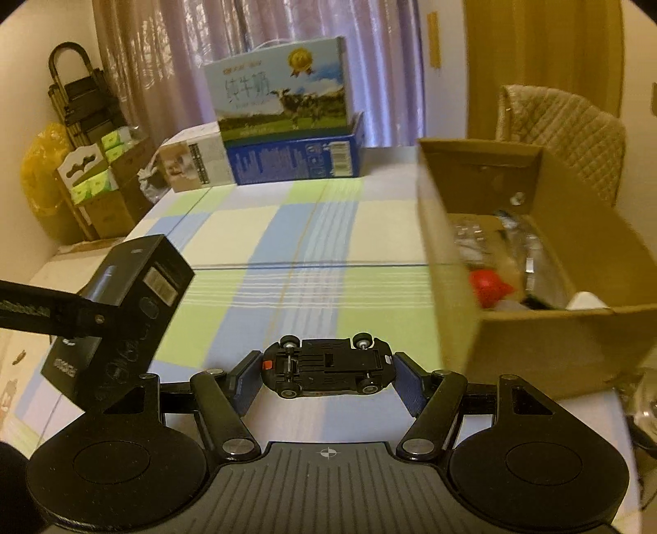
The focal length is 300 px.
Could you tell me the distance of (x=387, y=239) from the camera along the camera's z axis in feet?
1.46

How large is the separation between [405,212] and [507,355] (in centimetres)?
35.6

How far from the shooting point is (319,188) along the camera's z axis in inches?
23.26

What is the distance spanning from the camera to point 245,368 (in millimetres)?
116

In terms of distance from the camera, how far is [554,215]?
360 mm

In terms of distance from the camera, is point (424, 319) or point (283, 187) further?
point (283, 187)

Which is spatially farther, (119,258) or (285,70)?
(285,70)

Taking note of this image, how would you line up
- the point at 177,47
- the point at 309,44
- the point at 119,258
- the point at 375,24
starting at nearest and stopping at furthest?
the point at 119,258
the point at 309,44
the point at 375,24
the point at 177,47

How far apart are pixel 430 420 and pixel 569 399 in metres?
0.27

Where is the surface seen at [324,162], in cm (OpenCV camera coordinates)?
(-0.5, -24.8, 59.1)

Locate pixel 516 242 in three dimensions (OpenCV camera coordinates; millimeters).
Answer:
(250, -55, 348)

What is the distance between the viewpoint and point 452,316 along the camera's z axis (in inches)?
9.15

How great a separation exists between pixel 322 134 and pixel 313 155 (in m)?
0.05

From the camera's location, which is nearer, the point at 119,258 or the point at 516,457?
the point at 516,457

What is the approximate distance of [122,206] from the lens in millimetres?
1086

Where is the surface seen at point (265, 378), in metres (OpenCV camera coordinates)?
(-0.027, 0.041, 0.130)

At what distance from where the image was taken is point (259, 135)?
1.879 feet

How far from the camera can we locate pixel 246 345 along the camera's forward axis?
33.5 cm

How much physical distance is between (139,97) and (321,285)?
1.96 meters

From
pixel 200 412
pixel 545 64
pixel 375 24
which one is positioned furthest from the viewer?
pixel 375 24

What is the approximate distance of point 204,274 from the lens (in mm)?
445

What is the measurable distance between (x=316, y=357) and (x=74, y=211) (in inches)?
64.09

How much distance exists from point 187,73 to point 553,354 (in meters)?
1.93
